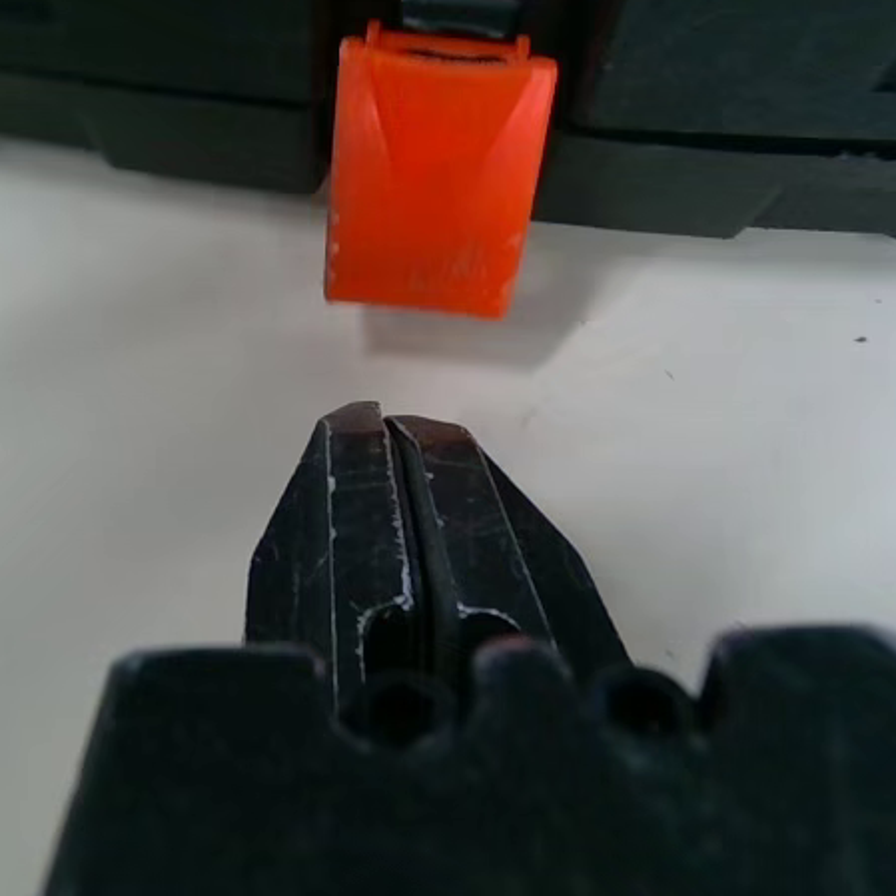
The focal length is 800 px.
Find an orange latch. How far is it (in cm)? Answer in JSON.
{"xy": [436, 176], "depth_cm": 9.5}
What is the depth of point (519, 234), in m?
0.10
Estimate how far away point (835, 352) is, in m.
0.13
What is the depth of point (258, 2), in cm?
9.7
